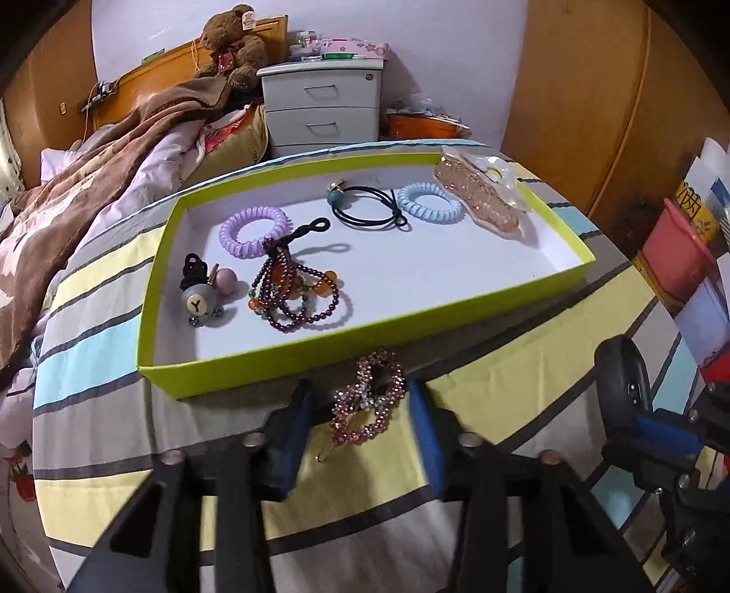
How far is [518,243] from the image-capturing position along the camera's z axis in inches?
7.60

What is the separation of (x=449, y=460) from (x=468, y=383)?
0.212ft

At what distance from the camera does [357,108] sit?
2.364ft

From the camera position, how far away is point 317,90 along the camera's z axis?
2.187 ft

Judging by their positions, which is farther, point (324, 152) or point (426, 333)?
point (324, 152)

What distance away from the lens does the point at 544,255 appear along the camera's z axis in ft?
0.62

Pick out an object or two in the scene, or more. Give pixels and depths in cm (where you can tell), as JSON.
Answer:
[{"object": "lime-green tray", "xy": [256, 365], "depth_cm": 10.7}, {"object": "striped bedspread", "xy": [114, 356]}, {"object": "pink beaded hair clip", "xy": [368, 402], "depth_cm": 11.9}]

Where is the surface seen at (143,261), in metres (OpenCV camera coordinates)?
(-0.177, -0.043, 0.174)

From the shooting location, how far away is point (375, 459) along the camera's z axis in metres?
0.11

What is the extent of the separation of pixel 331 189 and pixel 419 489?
201 millimetres

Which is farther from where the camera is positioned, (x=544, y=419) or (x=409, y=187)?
(x=409, y=187)

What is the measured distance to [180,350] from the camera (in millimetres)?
126

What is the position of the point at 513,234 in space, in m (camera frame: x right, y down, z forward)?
(0.124, -0.065, 0.199)

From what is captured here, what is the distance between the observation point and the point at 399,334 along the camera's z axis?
0.409 feet

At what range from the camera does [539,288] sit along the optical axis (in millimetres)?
137

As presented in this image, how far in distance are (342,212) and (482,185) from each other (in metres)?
0.10

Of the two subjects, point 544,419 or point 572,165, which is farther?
point 572,165

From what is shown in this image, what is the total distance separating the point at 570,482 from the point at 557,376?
0.10 m
